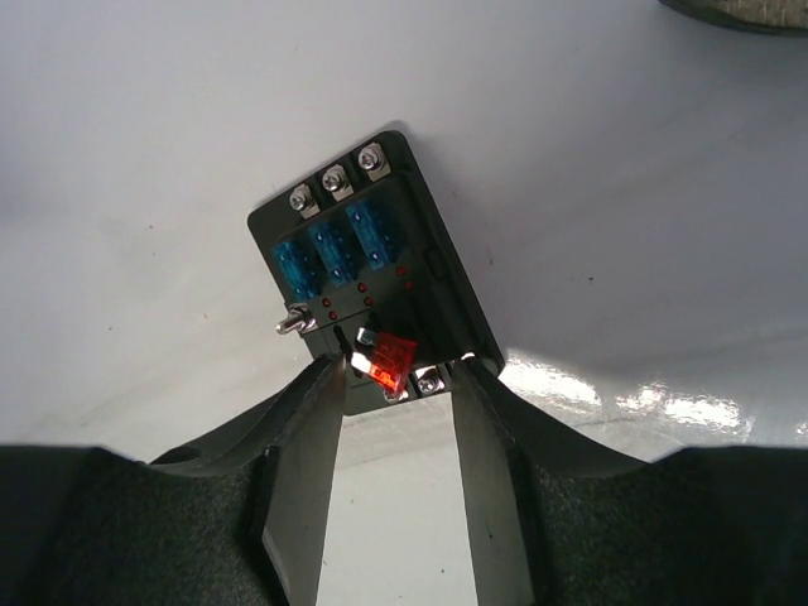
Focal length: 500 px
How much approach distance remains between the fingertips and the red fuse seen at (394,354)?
0.6 cm
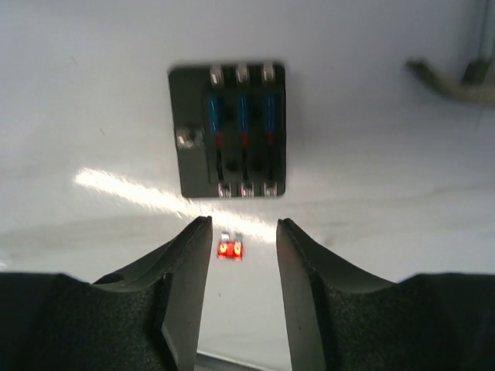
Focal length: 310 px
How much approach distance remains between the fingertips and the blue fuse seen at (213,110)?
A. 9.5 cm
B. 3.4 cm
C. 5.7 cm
C
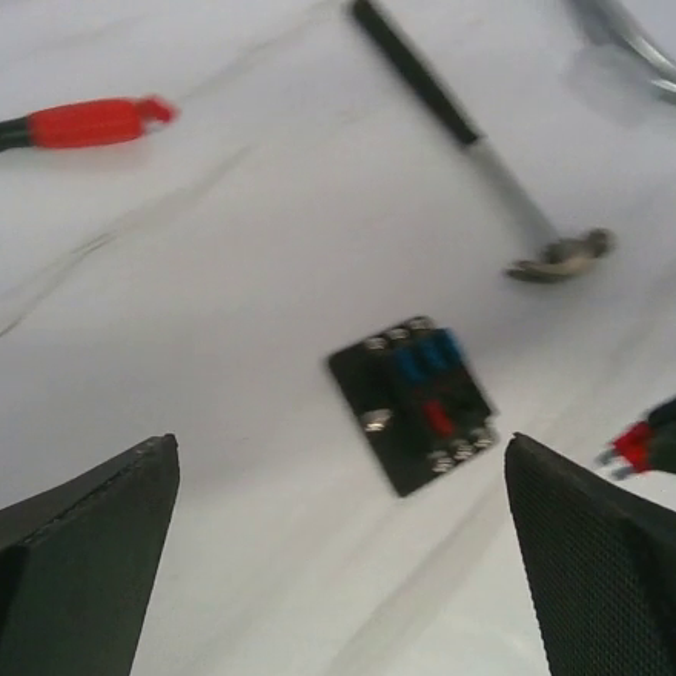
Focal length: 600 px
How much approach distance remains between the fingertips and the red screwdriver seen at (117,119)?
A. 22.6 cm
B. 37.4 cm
A
